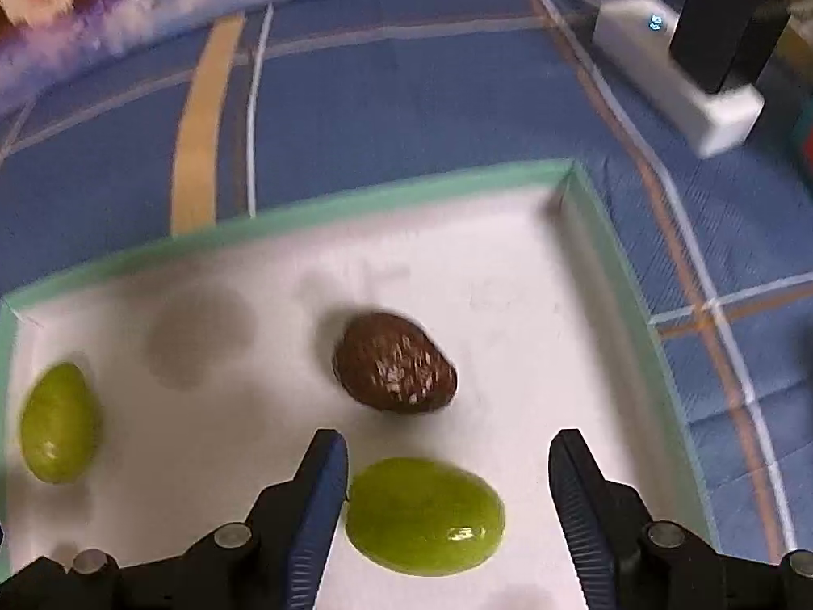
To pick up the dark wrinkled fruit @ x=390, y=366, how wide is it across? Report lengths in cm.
The dark wrinkled fruit @ x=390, y=366 is approximately 4.5 cm in width.
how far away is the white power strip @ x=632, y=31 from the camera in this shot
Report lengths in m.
The range from the camera to the white power strip @ x=632, y=31 is 0.250 m.
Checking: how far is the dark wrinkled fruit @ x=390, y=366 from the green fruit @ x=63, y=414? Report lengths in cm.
The dark wrinkled fruit @ x=390, y=366 and the green fruit @ x=63, y=414 are 14.1 cm apart.
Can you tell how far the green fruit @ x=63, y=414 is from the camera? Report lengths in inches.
The depth of the green fruit @ x=63, y=414 is 6.2 in.
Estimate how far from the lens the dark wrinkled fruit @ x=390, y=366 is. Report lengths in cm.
The camera is separated from the dark wrinkled fruit @ x=390, y=366 by 16.9 cm.
